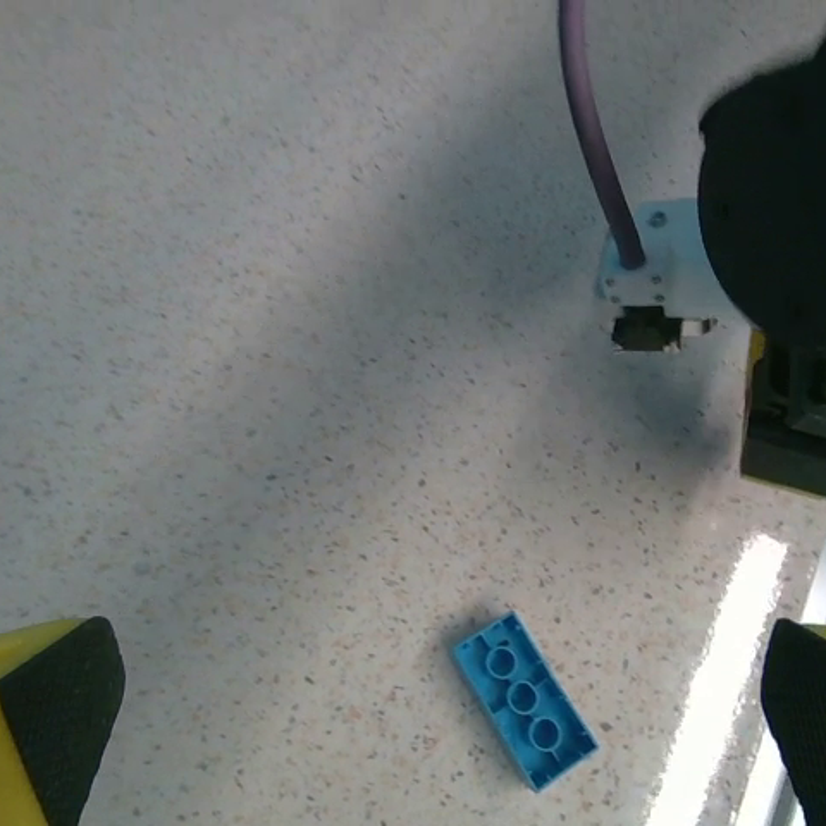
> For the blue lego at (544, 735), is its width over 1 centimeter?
Yes.
